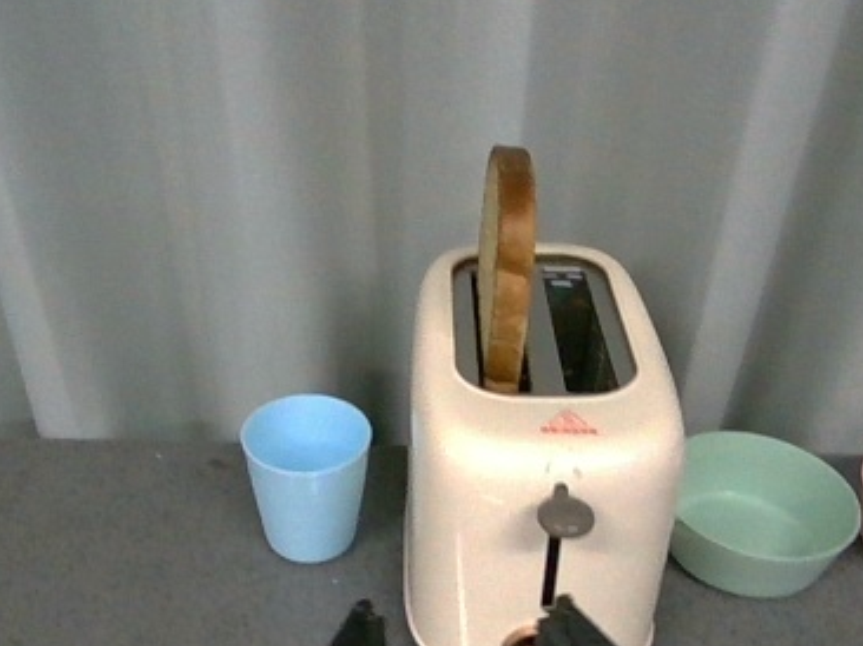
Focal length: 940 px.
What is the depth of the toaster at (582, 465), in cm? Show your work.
Actual size ≈ 12.6 cm
Edge pixels: (410, 459), (681, 470)
Apparent size = √((681 − 410)² + (470 − 459)²) = 271 px
Depth = focal length × actual size / apparent size = 940 × 12.6 / 271 = 43.7 cm
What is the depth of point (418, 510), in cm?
47.6
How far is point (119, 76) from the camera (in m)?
0.56
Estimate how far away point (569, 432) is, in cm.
42.7
